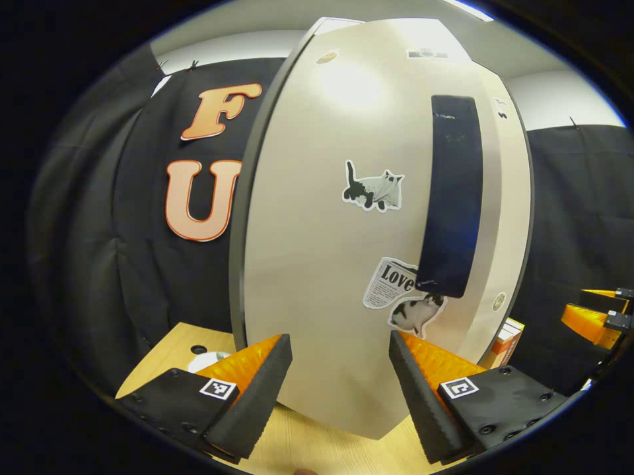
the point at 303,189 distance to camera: 24 cm
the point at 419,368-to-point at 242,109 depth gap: 58 cm
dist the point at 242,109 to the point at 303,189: 73 cm
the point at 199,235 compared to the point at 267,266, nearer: the point at 267,266
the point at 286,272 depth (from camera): 25 cm
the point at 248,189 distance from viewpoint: 25 cm
